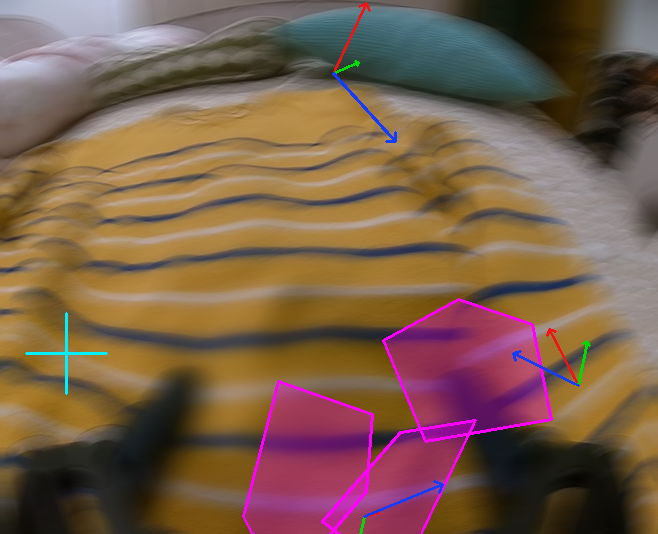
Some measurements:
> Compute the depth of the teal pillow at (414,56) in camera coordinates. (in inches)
12.9 inches.
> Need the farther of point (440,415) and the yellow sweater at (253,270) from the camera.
The yellow sweater at (253,270).
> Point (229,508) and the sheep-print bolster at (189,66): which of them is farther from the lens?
The sheep-print bolster at (189,66).
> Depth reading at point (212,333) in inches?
4.2 inches.
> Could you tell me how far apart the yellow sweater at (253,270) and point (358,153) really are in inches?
4.2 inches.
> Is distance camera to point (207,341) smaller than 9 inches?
Yes.
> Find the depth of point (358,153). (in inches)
7.2 inches.
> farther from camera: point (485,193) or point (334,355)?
Point (485,193).
